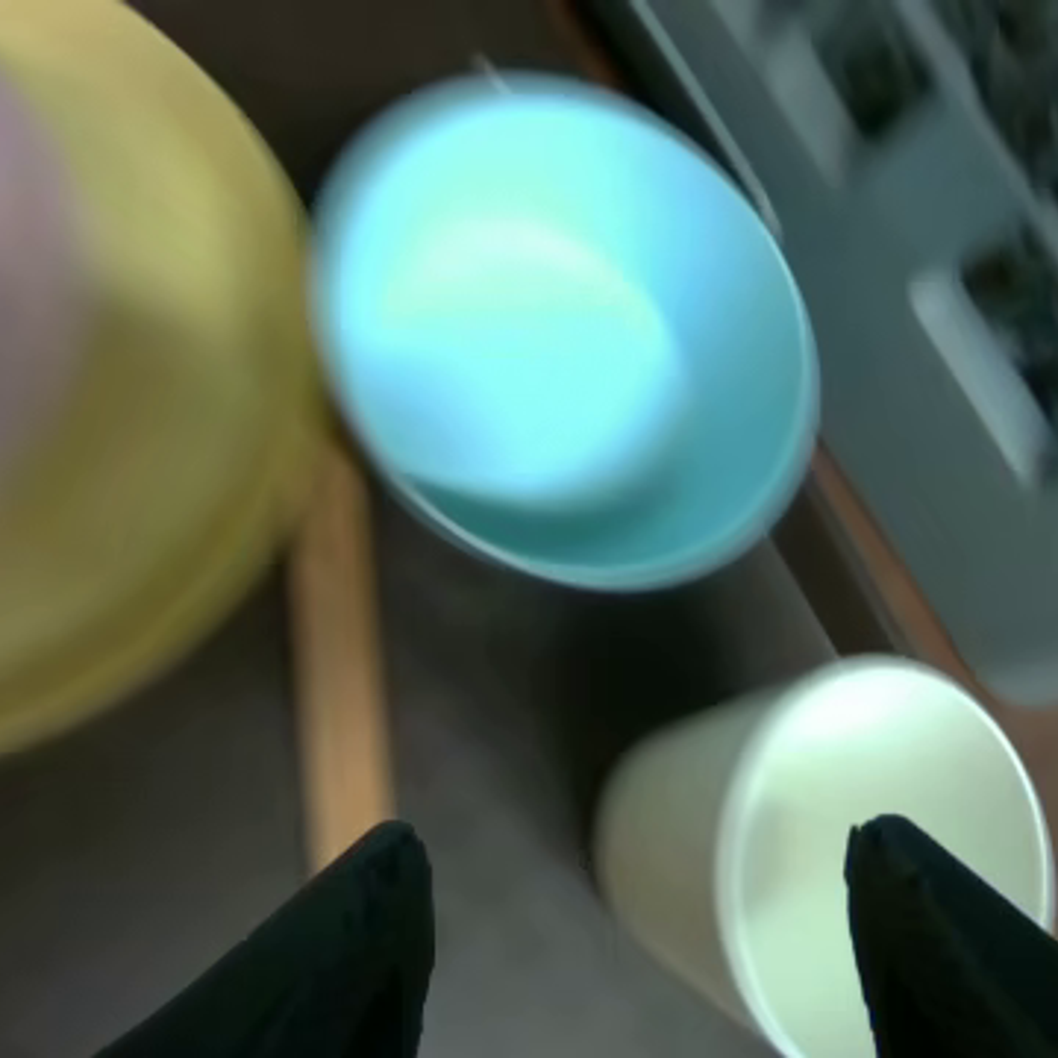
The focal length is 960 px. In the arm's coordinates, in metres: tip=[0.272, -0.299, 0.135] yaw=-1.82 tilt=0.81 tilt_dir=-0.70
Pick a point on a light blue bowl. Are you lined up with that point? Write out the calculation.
Light blue bowl: at (559, 312)
Going straight down, the gripper lands at: (363, 816)
Offset right in the picture ≈ 0.042 m
Offset up in the picture ≈ 0.132 m
Picture right, in the arm's axes = (cos(yaw), sin(yaw)) = (cos(-1.82), sin(-1.82)) = (-0.247, -0.969)
Picture up, in the arm's axes = (-sin(yaw), cos(yaw)) = (0.969, -0.247)
Move = offset right × picture right + offset up × picture up = 0.042 × (-0.247, -0.969) + 0.132 × (0.969, -0.247) = (0.118, -0.073) m
Goal = tip + move = (0.272, -0.299) + (0.118, -0.073) = (0.390, -0.372) m
Length of the move = √(0.118² + (-0.073)²) = 0.139 m
Lined up (within 0.02 m)? 0.139 ≥ 0.02, so no
